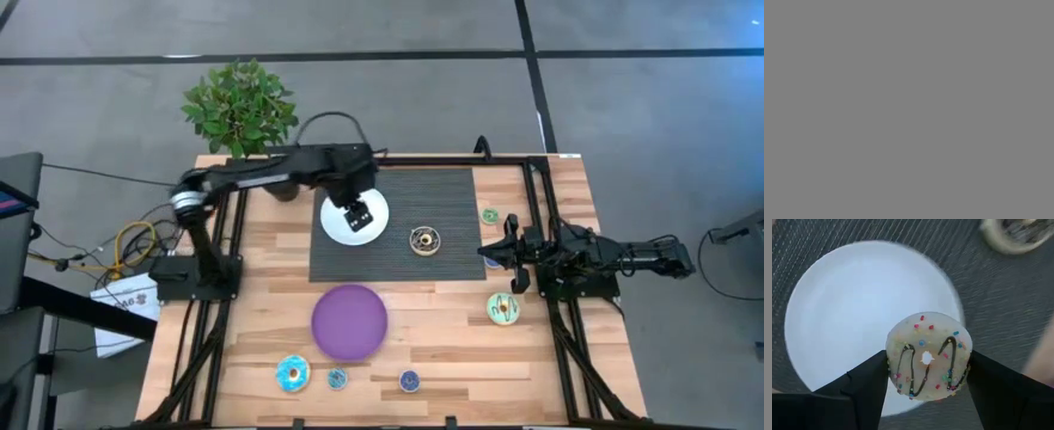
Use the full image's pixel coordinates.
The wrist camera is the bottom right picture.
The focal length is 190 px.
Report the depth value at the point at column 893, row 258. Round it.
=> 20 cm
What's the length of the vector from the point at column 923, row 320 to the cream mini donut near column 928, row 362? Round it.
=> 2 cm
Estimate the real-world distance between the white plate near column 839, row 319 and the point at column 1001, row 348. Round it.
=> 20 cm
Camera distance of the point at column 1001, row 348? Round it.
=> 24 cm
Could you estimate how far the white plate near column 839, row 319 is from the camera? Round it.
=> 21 cm
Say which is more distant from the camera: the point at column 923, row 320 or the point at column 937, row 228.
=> the point at column 937, row 228
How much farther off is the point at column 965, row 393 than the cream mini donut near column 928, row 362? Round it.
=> 14 cm
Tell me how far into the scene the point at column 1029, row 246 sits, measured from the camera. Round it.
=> 21 cm
